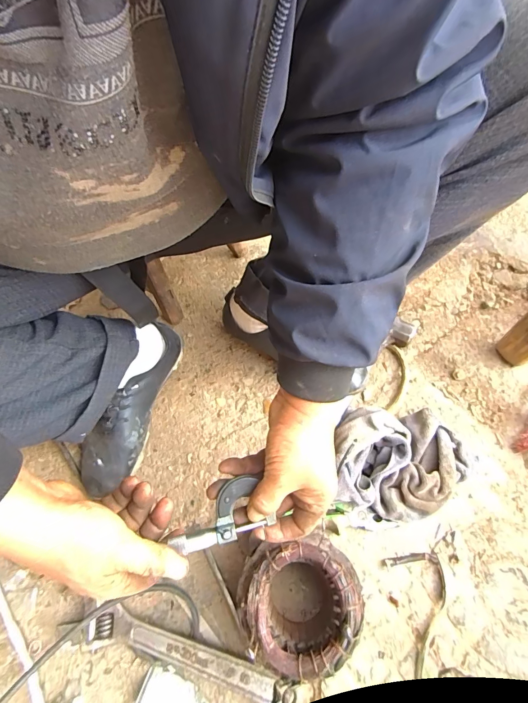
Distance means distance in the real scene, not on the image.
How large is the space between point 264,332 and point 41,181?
0.370m

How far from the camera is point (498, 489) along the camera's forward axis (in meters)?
0.492

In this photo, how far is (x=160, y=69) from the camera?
0.571 feet

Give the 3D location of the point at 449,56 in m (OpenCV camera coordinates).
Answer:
(0.098, -0.156, 0.186)

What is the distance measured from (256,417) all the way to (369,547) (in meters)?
0.234

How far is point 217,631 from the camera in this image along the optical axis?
1.386 feet

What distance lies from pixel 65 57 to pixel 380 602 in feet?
1.846

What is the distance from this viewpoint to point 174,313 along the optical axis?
0.626m

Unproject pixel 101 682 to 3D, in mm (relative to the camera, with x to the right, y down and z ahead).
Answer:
(-186, 378, 403)

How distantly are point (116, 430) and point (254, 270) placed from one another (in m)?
0.289

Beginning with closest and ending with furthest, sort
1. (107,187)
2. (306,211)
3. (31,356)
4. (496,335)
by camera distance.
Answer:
(107,187) < (306,211) < (31,356) < (496,335)

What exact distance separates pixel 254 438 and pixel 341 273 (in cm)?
34.7

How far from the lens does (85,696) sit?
394 mm

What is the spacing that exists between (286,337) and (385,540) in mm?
345

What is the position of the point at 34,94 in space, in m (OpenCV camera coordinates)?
(-0.102, -0.114, 0.157)

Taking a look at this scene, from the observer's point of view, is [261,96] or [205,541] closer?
[261,96]

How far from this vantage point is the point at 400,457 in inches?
17.52

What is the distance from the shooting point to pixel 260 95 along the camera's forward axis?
143mm

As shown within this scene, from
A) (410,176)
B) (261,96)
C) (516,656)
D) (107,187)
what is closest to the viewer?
(261,96)

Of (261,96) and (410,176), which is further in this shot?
(410,176)

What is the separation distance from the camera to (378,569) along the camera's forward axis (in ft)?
1.479

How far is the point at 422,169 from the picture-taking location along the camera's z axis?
0.723 ft
